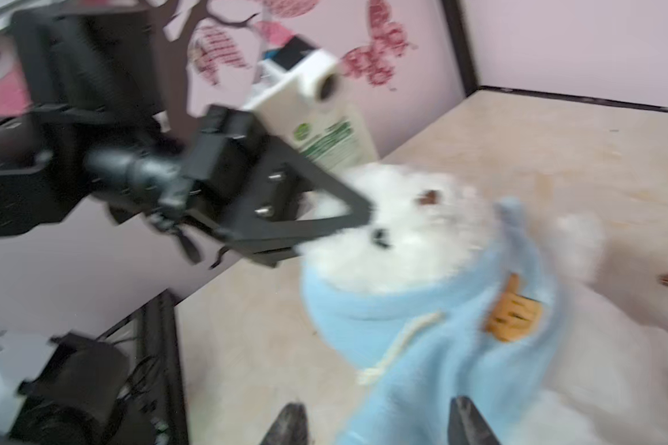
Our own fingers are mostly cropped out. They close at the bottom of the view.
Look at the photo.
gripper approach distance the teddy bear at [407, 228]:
10.3 centimeters
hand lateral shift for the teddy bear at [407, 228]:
1.8 centimeters to the right
